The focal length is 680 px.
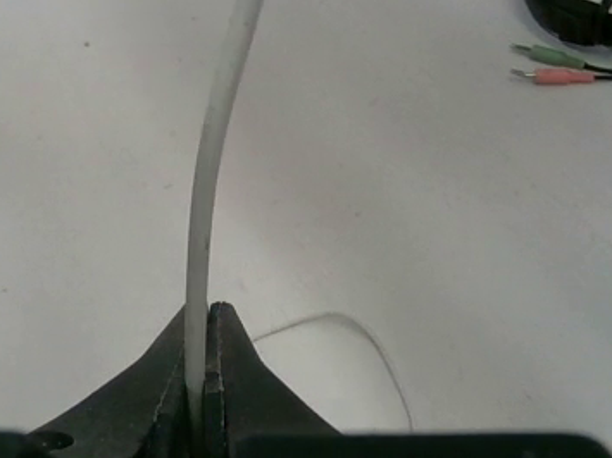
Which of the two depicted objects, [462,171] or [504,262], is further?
[462,171]

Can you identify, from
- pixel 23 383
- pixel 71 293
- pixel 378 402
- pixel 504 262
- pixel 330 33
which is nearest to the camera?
pixel 378 402

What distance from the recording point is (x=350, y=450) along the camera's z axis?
34 millimetres

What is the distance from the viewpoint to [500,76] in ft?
1.473

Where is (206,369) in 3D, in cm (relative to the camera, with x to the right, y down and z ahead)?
(-1.5, 2.2, 10.2)

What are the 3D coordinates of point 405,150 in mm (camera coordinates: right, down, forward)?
(62, -49, 437)

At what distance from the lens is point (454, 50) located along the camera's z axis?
471 mm

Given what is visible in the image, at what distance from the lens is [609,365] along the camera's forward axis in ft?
1.107

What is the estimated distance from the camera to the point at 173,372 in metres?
0.100

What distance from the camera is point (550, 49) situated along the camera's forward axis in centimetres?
44.2

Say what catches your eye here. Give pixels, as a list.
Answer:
- thin white cable (231, 78)

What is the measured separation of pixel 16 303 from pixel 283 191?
20.0 cm

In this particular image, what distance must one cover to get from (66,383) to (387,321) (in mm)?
199

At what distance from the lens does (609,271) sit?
0.363 m

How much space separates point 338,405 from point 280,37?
0.970 feet

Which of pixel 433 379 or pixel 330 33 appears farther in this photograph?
pixel 330 33

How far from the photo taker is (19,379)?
413mm

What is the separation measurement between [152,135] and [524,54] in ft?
0.867
